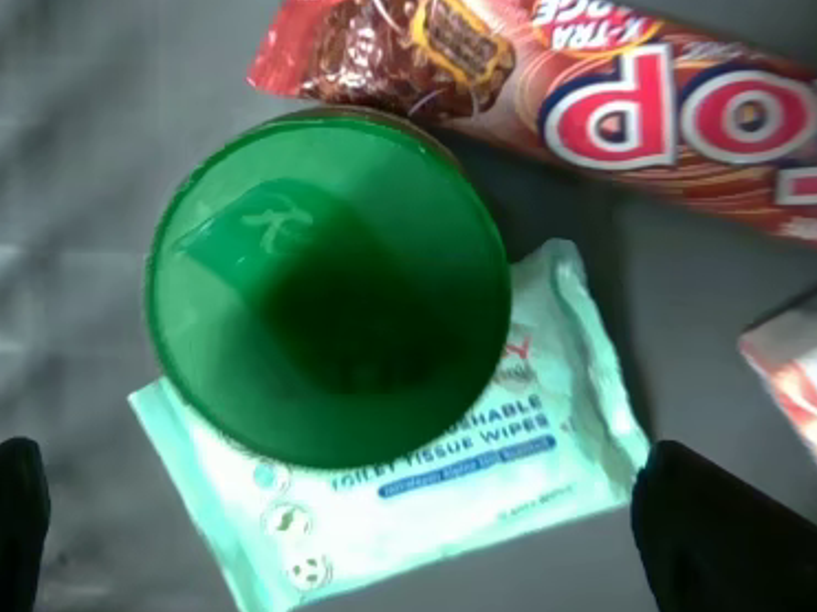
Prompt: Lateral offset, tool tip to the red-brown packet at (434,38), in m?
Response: right by 0.026 m

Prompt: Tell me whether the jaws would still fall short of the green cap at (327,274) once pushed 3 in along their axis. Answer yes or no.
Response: no

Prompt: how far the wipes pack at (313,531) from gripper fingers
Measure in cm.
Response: 12.0 cm

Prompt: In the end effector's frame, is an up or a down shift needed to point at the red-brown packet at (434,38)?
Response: up

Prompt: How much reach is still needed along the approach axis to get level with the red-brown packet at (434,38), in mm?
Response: 117 mm

